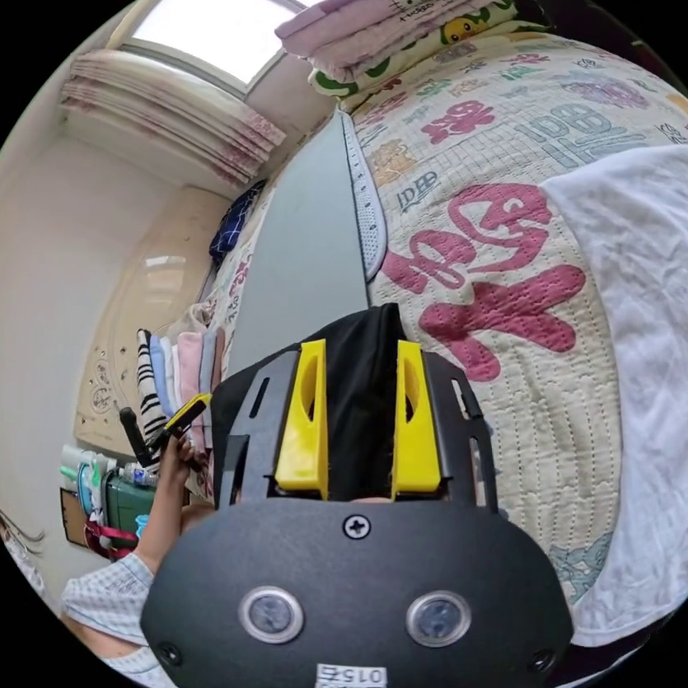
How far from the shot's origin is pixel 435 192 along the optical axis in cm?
22.4

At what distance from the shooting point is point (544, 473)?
0.313 feet

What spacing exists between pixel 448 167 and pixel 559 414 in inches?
11.38

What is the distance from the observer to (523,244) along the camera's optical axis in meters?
0.142

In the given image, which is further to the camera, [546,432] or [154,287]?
[154,287]

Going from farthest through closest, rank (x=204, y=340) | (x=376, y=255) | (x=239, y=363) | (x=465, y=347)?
(x=204, y=340), (x=239, y=363), (x=376, y=255), (x=465, y=347)

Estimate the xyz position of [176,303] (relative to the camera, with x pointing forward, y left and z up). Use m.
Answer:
(1.124, 0.954, 0.231)

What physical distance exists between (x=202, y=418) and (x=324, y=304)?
470 millimetres

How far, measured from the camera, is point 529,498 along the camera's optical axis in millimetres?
96

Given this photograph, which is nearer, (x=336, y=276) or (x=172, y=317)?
(x=336, y=276)

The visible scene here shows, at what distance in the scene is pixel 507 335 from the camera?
14.6 cm

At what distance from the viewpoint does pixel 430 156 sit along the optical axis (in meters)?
0.253

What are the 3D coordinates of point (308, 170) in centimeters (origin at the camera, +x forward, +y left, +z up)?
(60.0, 11.6, 53.1)

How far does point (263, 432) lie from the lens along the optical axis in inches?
2.85

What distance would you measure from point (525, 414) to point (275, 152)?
1.757 meters

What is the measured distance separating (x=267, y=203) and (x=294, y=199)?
464 mm

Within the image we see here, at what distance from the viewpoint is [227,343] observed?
2.085ft

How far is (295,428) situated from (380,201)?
1.079 ft

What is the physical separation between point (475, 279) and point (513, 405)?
4.06 inches

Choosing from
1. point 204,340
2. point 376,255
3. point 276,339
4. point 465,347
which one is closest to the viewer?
point 465,347

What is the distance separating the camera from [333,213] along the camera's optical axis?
1.177ft

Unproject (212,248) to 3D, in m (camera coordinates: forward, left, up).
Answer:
(1.206, 0.787, 0.568)
